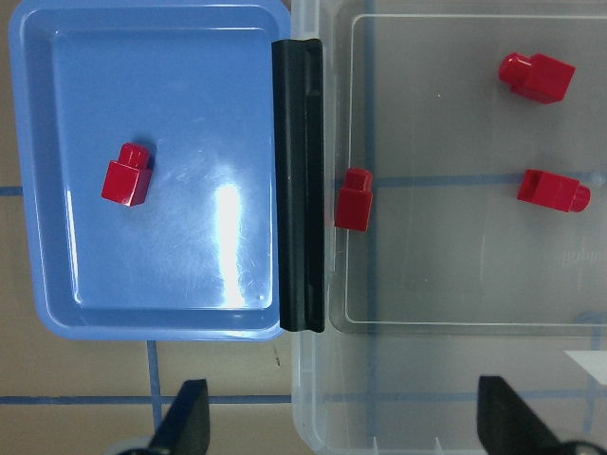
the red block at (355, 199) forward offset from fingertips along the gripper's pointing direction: 25 centimeters
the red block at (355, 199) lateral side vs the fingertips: right
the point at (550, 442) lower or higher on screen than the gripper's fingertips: lower
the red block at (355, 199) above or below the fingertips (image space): above
